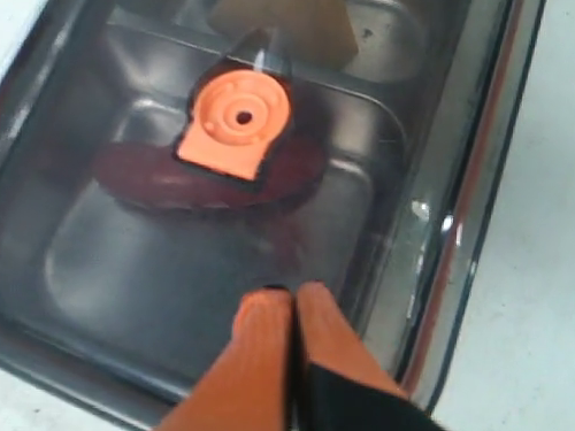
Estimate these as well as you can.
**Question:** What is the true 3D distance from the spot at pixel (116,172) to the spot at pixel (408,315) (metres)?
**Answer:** 0.139

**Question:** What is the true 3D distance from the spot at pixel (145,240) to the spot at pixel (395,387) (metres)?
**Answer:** 0.175

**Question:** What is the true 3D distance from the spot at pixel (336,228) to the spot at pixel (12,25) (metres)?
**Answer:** 0.201

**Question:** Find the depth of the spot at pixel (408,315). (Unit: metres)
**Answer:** 0.159

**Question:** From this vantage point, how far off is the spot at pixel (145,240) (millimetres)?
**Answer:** 239

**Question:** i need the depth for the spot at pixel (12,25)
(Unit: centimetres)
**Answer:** 29.1

